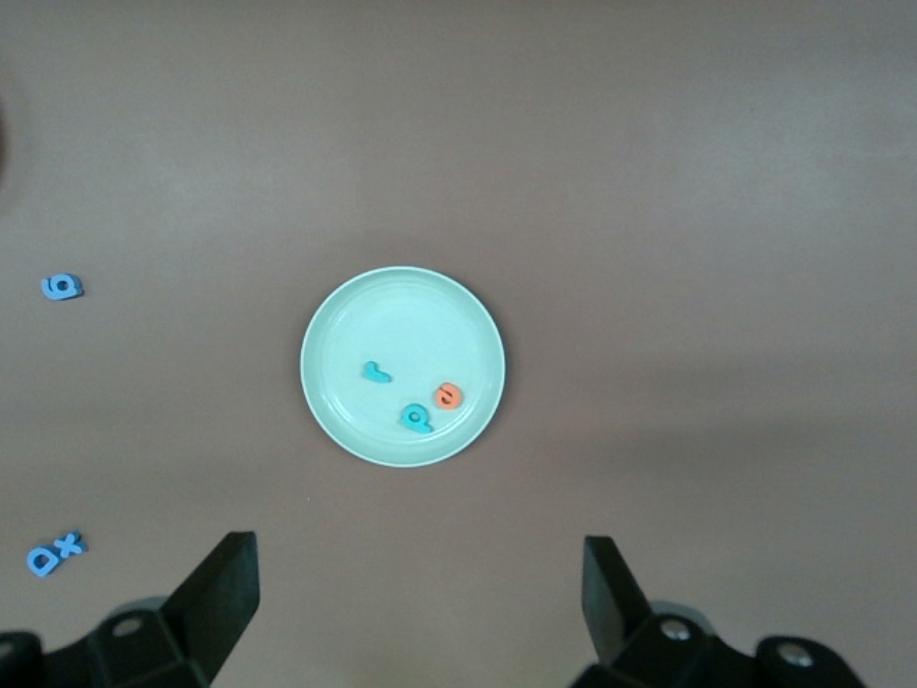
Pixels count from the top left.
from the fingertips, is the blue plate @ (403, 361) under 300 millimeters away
No.
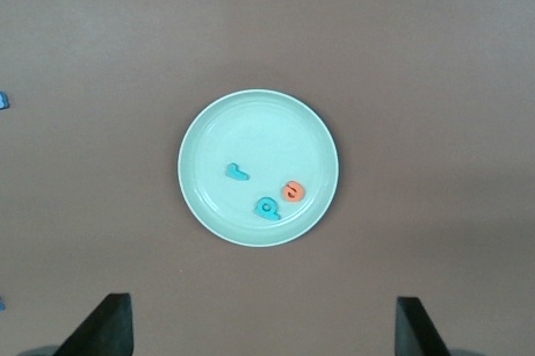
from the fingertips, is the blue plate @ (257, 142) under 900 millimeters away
Yes.
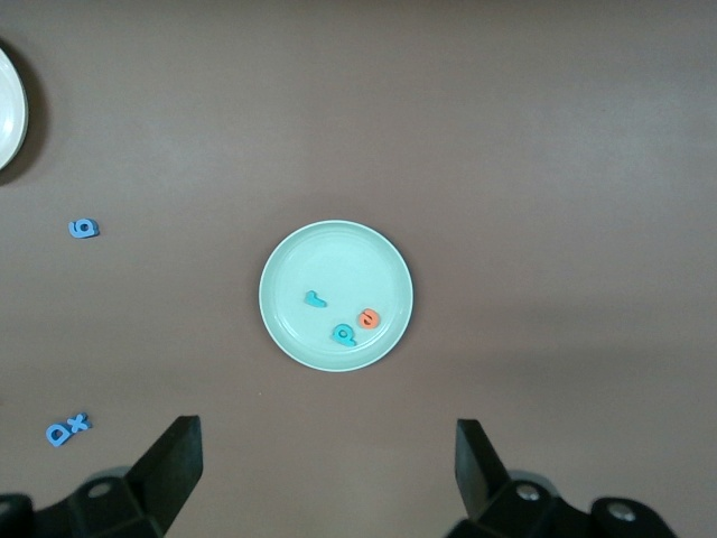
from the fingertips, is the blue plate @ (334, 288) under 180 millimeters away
No.
